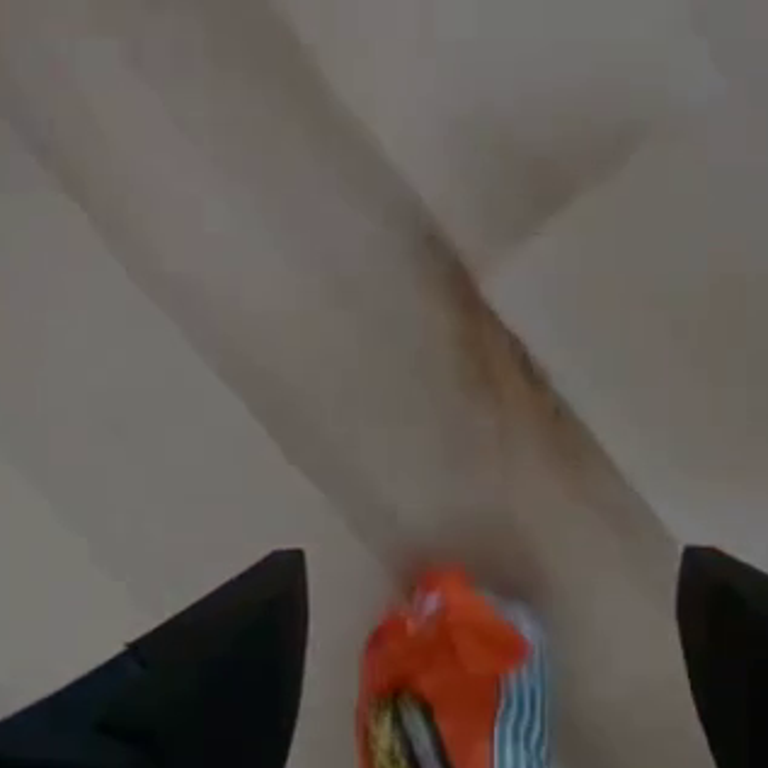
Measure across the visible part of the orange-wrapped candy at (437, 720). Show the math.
Actual size ≈ 3.2 cm
Edge pixels: (356, 717), (550, 726)
Size in the image = √((550 − 356)² + (726 − 717)²) = 194 px
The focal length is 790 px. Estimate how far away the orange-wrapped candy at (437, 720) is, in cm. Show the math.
Distance from the camera = focal length × actual size ÷ size in the image = 790 × 3.2 ÷ 194 = 13.0 cm
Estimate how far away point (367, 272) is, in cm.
12.7
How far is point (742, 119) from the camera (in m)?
0.108
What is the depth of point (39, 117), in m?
0.130
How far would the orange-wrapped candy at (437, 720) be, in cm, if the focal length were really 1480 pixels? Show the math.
Distance from the camera = focal length × actual size ÷ size in the image = 1480 × 3.2 ÷ 194 = 24.4 cm
